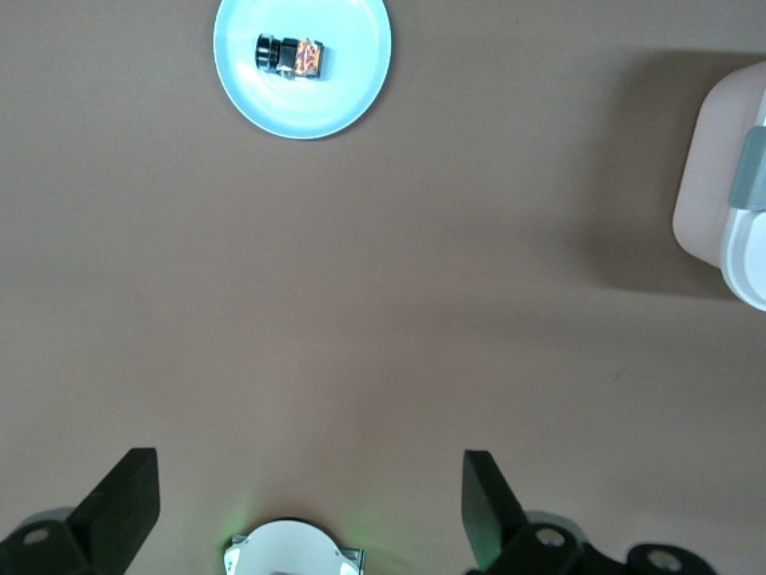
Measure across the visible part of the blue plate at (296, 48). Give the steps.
Actual span ≈ 18.4 cm
Edge pixels: (214, 48), (390, 48)
Apparent span = 390 − 214 = 176 px
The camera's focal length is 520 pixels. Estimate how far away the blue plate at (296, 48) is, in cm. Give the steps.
Depth = focal length × actual span ÷ apparent span = 520 × 18.4 ÷ 176 = 54.4 cm
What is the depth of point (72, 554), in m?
0.098
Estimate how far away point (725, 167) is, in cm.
46.3
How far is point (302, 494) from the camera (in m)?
0.707
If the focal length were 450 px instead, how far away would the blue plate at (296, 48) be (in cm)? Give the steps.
Depth = focal length × actual span ÷ apparent span = 450 × 18.4 ÷ 176 = 47.0 cm
